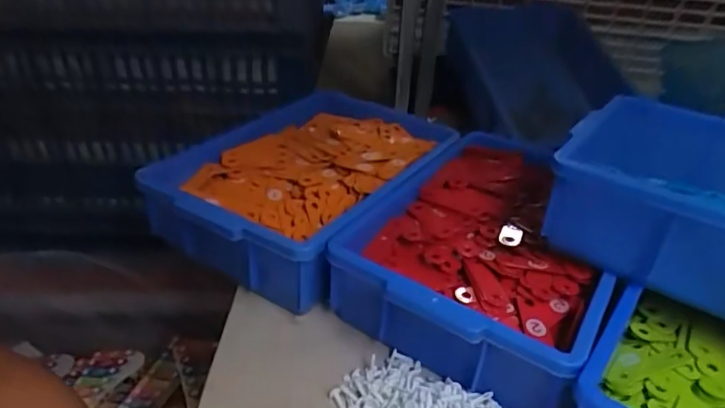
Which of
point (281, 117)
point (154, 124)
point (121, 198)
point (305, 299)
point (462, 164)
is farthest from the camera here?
point (121, 198)

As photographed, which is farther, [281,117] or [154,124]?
[154,124]

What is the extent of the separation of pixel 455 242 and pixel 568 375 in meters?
0.18

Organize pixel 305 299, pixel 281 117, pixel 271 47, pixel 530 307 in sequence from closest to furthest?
pixel 530 307, pixel 305 299, pixel 281 117, pixel 271 47

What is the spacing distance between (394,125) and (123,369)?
28.90 inches

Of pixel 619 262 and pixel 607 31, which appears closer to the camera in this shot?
pixel 619 262

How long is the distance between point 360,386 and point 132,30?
0.70 meters

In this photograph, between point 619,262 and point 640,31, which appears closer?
point 619,262

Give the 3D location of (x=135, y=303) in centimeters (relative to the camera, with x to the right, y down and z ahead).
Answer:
(-46.0, 20.2, 103.7)

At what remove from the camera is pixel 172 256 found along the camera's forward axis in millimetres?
1115

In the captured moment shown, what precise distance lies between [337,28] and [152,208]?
2.951ft

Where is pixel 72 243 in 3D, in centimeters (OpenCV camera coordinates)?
(-63.3, 8.7, 111.6)

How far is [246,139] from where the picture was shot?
684mm

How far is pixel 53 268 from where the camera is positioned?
1027 millimetres

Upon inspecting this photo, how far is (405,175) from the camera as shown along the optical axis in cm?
60.7

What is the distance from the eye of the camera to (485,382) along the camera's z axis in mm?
449

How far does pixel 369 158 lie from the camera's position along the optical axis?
0.66 m

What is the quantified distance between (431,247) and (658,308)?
229mm

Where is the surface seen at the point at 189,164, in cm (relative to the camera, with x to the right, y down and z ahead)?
(-21.8, -5.0, 64.4)

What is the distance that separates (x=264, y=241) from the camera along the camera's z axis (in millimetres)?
479

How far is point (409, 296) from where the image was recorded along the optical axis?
43.5 cm

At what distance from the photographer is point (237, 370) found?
467 mm

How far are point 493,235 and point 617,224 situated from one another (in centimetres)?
12.6
